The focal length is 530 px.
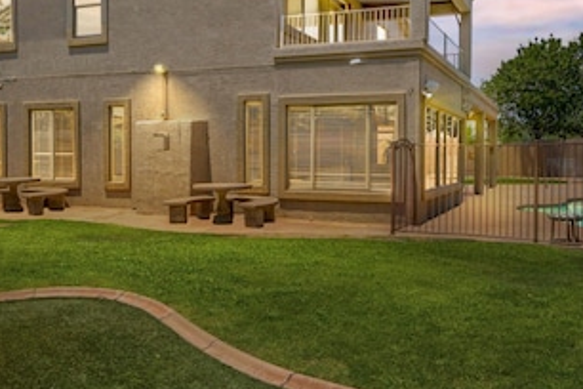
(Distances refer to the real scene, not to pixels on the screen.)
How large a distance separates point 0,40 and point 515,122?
37.2 meters

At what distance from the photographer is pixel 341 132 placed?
13.3 metres

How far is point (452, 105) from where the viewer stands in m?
15.7

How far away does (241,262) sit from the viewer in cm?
860

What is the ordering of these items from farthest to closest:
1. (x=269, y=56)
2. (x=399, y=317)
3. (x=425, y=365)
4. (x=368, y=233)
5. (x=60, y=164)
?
(x=60, y=164) > (x=269, y=56) > (x=368, y=233) > (x=399, y=317) > (x=425, y=365)

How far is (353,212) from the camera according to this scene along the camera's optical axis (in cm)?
1315

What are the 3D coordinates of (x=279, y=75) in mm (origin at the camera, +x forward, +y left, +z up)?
(13906, 263, 3131)

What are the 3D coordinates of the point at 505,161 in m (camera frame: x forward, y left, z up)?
(28.80, -12.16, 1.90)

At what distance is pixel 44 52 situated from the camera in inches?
691

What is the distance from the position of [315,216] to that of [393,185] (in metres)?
2.57

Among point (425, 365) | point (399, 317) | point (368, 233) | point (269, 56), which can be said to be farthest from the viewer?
point (269, 56)

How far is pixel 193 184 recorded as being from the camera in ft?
47.5

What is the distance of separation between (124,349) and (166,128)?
1045 cm

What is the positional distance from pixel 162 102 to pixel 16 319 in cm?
1079

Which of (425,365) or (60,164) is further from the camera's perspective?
(60,164)

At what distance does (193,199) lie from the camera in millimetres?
13777

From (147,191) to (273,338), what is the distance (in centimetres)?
1079

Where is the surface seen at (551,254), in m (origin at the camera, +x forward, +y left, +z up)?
(8.85, -4.53, -1.04)

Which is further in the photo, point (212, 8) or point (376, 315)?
point (212, 8)

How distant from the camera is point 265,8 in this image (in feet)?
46.0

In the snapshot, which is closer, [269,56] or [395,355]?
[395,355]

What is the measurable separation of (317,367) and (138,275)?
12.8ft

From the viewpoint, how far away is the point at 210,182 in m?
15.2
